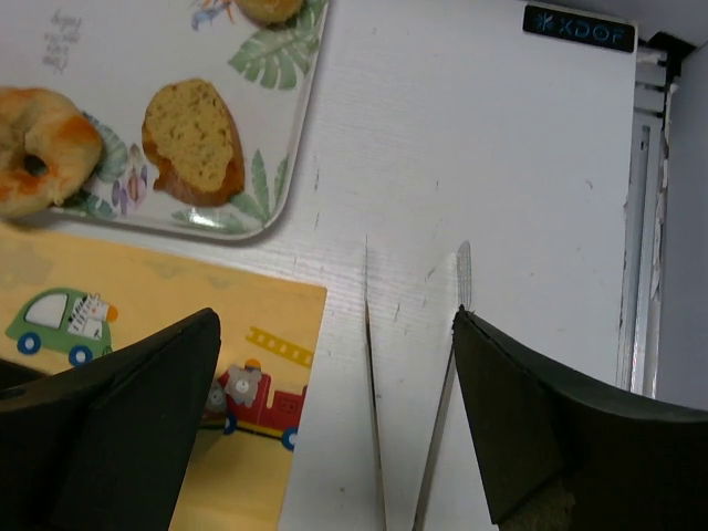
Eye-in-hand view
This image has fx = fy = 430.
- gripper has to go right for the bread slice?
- No.
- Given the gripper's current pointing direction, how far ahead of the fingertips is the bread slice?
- Along where the gripper points, the separation between its tips and the bread slice is 22.5 centimetres.
